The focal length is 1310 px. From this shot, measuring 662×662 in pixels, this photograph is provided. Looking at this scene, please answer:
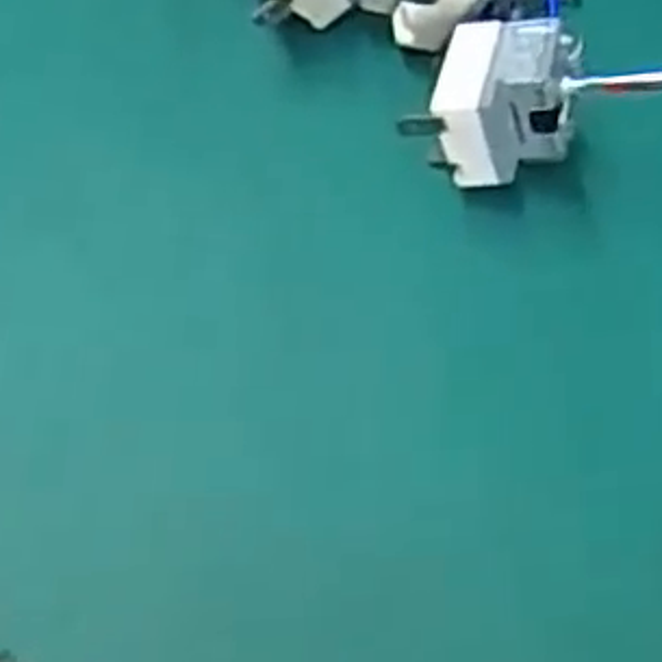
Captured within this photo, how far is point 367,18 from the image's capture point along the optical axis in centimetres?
36.9

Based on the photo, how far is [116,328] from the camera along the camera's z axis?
1.311 feet

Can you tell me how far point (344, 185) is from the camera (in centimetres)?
37.1

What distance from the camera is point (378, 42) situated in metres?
0.365

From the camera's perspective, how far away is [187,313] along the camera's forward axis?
15.48 inches

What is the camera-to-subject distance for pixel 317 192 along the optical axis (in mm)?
375

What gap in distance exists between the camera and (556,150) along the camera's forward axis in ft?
1.114

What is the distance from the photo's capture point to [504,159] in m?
0.342

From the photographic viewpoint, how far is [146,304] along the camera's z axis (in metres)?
0.397
